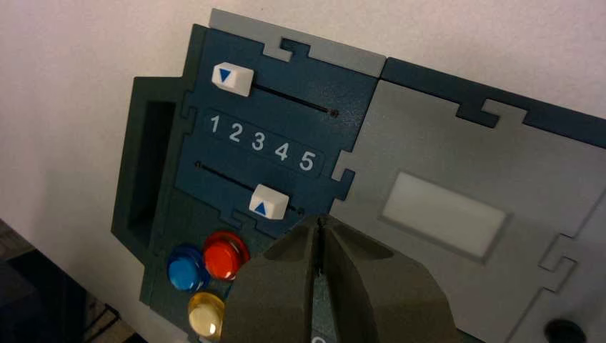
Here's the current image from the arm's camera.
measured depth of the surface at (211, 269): 18.1 centimeters.
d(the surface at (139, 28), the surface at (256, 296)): 31.1 centimeters.
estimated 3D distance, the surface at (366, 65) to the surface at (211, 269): 14.3 centimeters.
